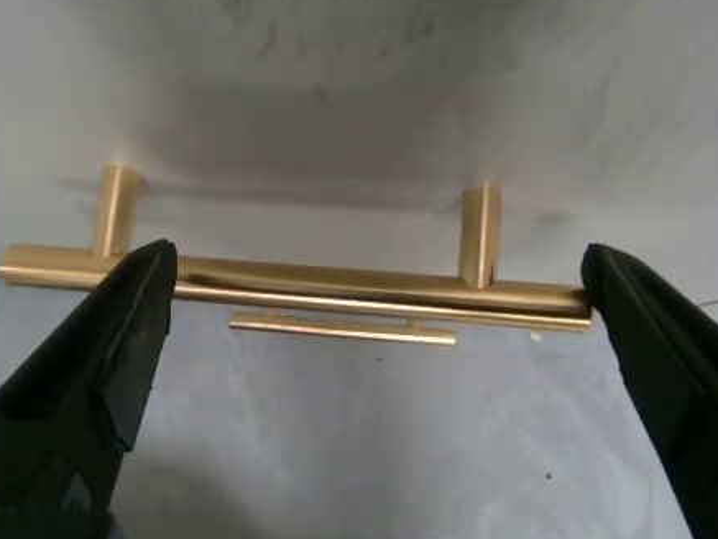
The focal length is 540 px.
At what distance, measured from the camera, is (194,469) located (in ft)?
1.760

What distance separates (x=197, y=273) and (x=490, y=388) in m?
0.440

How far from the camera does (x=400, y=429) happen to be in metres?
0.531

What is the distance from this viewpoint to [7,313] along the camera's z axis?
569 mm

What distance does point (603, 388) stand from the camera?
524 millimetres

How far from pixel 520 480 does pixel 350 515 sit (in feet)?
0.545

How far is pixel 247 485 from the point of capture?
0.531 metres

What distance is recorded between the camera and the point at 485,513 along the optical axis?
0.515 metres

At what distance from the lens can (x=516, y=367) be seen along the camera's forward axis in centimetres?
53.1

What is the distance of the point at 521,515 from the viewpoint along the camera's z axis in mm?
513

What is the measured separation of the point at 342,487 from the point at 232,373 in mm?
157

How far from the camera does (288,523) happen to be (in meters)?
0.524

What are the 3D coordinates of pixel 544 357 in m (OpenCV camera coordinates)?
(0.181, 0.086, 0.530)

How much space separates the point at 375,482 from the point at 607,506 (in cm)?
21.9

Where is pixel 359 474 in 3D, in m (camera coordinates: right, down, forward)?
(0.000, 0.201, 0.527)

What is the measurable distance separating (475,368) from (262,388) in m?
0.215

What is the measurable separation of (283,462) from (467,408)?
0.622 ft

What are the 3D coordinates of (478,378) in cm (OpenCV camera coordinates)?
(11.7, 10.7, 53.2)
